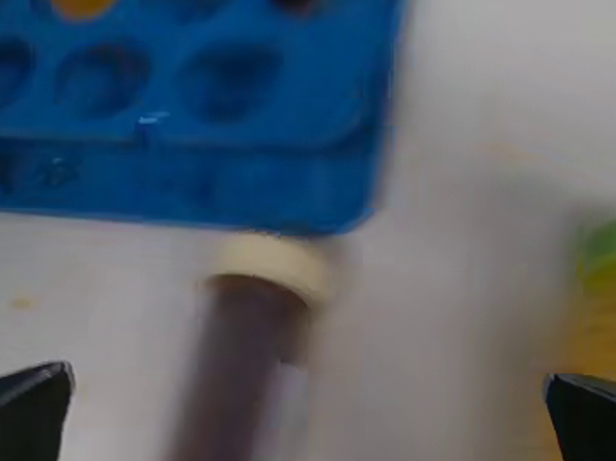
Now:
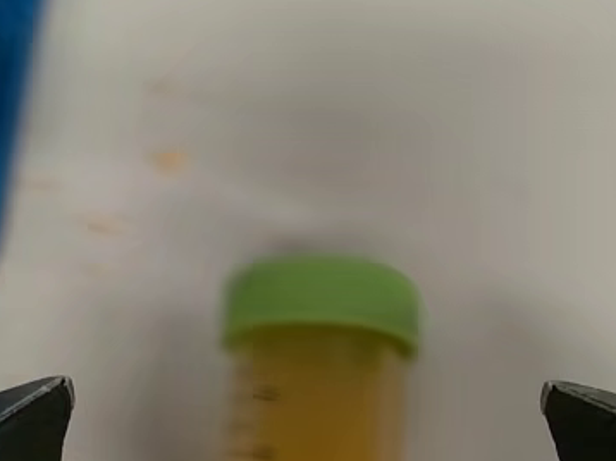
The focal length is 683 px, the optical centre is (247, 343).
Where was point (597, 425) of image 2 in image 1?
on the gripper
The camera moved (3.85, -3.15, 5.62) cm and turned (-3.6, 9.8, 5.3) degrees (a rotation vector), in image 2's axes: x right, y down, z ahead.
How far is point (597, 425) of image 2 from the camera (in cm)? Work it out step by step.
Match in image 1: it moves with the camera, so can't triangulate
Estimated depth ≈ 8.5 cm
